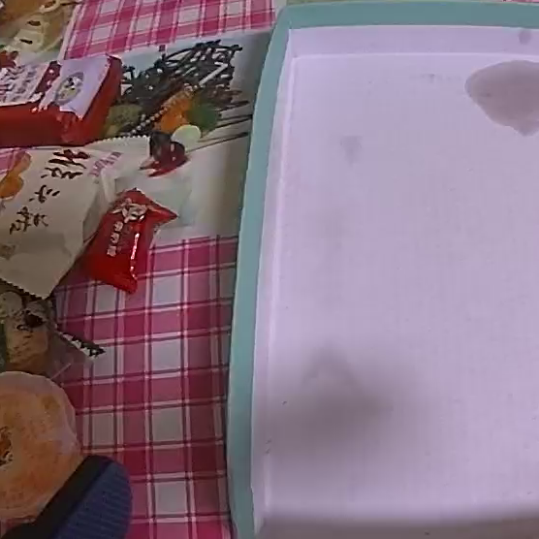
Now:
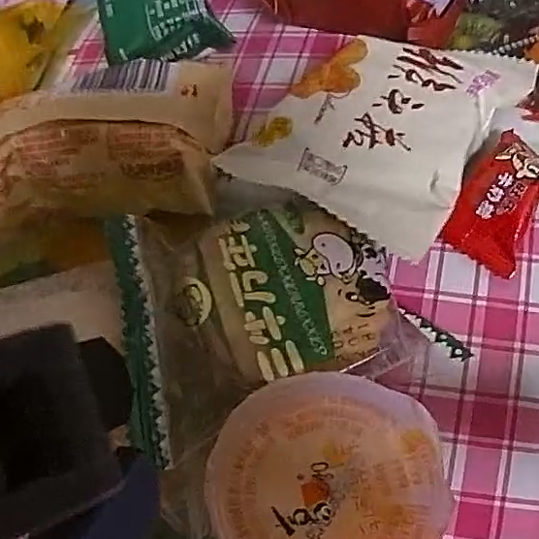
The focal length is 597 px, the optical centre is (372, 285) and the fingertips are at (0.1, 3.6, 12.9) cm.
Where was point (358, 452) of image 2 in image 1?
[20, 416]
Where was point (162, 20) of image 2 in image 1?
out of view
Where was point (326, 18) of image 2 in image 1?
[19, 139]
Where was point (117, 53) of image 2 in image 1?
out of view
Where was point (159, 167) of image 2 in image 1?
out of view
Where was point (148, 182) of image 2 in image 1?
out of view
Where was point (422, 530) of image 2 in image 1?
[58, 456]
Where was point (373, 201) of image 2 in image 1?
[29, 264]
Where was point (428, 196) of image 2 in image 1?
[60, 253]
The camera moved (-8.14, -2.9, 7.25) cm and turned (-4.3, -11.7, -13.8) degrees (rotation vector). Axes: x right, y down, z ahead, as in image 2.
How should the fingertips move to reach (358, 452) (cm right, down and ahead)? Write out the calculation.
Match in image 1: (20, 416)
Lens distortion: too large to triangulate
Depth ~ 11.7 cm
Right of the camera = (x - centre x) * depth / focal length = (358 - 372) * 11.7 / 597 = -0.3 cm
Down from the camera = (y - centre y) * depth / focal length = (452 - 285) * 11.7 / 597 = 3.3 cm
Offset = (right, down, depth) - fingertips = (-0.3, 3.3, 11.7) - (0.1, 3.6, 12.9) = (-0.4, -0.3, -1.2) cm
Between the fingers? yes
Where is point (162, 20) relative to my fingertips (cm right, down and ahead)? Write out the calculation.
Match in image 1: out of view, so can't triangulate
Depth ~ 19.2 cm
Right of the camera ~ -7.6 cm
Down from the camera ~ -9.6 cm
Offset = (right, down, depth) - fingertips = (-7.6, -9.6, 19.2) - (0.1, 3.6, 12.9) = (-7.7, -13.2, 6.3) cm
Between the fingers? no
